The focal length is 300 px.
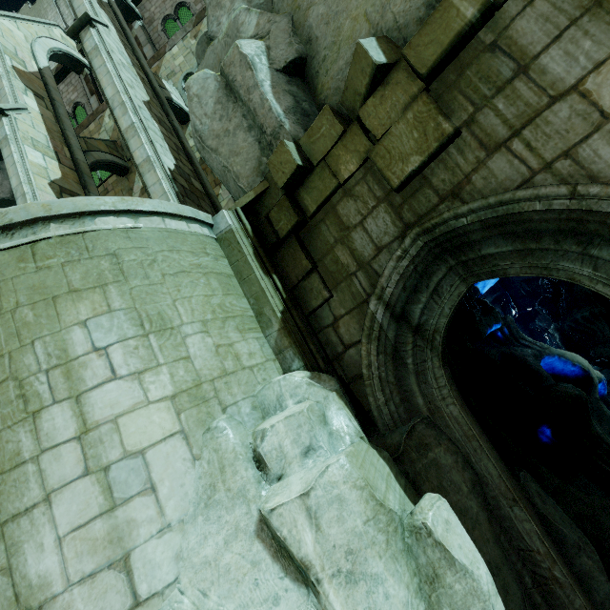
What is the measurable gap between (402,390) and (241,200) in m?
4.23

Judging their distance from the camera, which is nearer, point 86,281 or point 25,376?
point 25,376

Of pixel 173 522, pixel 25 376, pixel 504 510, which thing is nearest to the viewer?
pixel 173 522

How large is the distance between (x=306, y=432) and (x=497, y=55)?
4614mm

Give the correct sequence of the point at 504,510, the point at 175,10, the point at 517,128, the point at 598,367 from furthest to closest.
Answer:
the point at 175,10 > the point at 598,367 > the point at 504,510 > the point at 517,128

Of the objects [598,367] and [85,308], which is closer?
[85,308]

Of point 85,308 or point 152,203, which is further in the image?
point 152,203

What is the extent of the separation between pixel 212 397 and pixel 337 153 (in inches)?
152

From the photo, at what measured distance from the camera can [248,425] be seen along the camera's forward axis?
360 centimetres

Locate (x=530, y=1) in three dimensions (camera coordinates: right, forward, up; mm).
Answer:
(2314, 3131, 3116)

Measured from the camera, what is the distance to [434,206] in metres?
3.91

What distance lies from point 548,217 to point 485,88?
1623mm

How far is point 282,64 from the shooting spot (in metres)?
5.43

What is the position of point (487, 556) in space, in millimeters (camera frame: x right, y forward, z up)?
(2294, 3834, -3157)

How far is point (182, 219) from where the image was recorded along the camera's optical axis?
476 cm

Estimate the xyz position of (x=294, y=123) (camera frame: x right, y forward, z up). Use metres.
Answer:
(-0.17, 5.14, 3.06)

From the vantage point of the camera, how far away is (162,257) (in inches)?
163

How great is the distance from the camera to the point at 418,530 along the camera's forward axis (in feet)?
9.48

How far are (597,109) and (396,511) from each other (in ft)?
14.1

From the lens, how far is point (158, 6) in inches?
680

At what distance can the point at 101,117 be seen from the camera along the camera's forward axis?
55.7ft

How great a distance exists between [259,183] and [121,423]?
13.9 ft

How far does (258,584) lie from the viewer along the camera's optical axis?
105 inches
